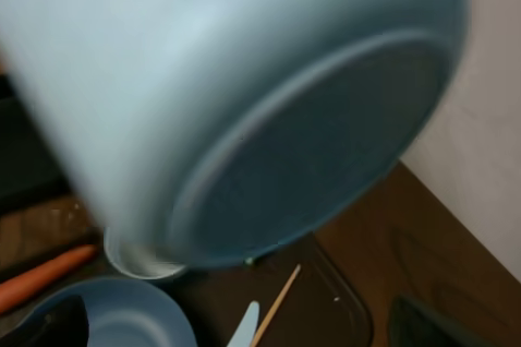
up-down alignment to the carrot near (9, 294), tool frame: 0.202 m down
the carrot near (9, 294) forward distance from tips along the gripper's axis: 0.247 m
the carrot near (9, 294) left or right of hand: Left
